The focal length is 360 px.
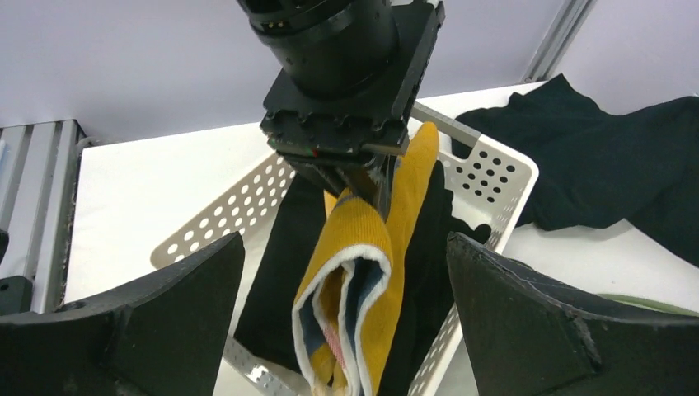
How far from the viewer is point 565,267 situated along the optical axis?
370 mm

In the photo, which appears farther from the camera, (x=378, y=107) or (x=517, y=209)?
(x=517, y=209)

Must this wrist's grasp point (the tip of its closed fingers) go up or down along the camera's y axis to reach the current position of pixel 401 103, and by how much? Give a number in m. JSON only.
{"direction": "up", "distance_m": 0.059}

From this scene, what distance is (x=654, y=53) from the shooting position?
1.585 ft

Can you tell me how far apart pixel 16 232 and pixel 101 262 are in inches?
3.60

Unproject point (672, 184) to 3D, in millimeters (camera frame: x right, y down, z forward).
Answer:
(348, -16, 379)

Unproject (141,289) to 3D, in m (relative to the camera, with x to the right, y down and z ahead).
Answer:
(-0.050, 0.022, 0.086)

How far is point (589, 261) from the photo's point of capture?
0.378 meters

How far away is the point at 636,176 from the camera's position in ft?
1.238

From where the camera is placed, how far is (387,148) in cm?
15.4

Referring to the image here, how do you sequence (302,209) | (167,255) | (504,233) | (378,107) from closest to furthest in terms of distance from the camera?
(378,107) < (167,255) < (504,233) < (302,209)

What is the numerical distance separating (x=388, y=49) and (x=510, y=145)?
35.0 centimetres

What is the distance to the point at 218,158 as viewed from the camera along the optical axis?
0.416 m

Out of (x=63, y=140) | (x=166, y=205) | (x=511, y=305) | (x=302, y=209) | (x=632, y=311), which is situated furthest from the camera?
(x=63, y=140)

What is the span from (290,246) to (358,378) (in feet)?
0.482

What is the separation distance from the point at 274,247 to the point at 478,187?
226 mm

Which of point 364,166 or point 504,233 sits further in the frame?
point 504,233

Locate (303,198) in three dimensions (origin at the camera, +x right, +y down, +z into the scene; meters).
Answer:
(-0.043, -0.001, 0.346)

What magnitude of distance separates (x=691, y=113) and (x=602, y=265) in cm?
19.5

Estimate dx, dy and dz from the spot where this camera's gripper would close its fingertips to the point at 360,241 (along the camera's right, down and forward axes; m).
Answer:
(0.008, 0.003, 0.017)

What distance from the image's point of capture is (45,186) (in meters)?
0.371

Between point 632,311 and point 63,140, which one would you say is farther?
point 63,140

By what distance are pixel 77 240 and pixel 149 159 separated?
113 millimetres

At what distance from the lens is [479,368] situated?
112 millimetres

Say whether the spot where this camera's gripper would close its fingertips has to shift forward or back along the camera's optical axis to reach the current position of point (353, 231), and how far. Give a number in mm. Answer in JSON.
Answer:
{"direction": "forward", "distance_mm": 25}

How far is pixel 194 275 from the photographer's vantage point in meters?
0.101

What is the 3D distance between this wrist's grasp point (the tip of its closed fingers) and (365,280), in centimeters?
4.0
